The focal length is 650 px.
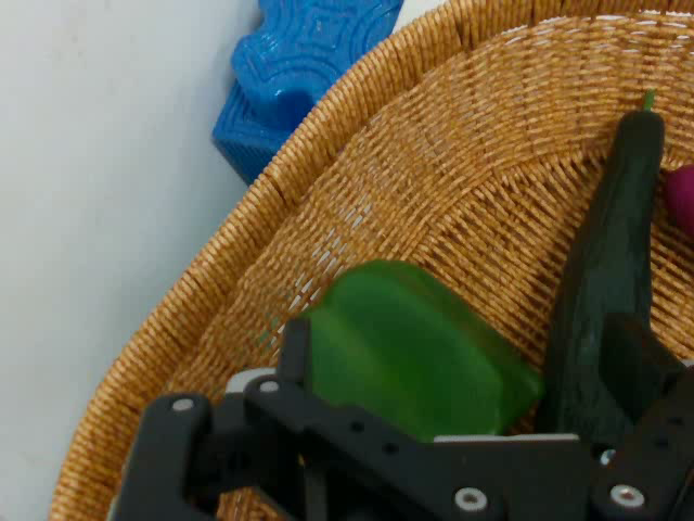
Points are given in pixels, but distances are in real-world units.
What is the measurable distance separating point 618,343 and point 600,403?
0.054m

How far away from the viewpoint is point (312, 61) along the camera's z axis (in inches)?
17.32

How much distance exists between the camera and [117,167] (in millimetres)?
411

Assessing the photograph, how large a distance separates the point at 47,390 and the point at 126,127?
16.7 cm

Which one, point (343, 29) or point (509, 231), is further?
point (343, 29)

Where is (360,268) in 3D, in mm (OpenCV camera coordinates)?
(4, 3, 230)

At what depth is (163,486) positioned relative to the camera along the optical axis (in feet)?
0.342

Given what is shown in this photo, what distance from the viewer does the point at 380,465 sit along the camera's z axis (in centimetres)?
10.5

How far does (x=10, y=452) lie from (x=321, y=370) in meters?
0.263

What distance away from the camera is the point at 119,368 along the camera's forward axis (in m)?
0.230

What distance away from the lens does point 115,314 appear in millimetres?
433

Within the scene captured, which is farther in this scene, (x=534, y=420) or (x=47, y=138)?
(x=47, y=138)

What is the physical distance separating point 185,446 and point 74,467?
13.2 centimetres

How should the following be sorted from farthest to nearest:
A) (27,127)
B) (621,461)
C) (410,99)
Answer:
(27,127) → (410,99) → (621,461)

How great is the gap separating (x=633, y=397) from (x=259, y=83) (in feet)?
1.141

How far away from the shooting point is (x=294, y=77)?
17.34 inches

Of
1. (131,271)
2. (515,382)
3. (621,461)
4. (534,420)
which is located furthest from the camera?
(131,271)

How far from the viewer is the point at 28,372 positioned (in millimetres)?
385

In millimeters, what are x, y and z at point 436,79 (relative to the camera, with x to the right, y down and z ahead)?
(36, -74, 269)

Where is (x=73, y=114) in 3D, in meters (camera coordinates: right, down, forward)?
(-0.156, -0.083, 0.377)

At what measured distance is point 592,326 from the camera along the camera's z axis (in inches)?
9.08

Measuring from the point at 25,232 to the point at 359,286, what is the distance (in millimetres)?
231

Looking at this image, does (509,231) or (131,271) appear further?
(131,271)
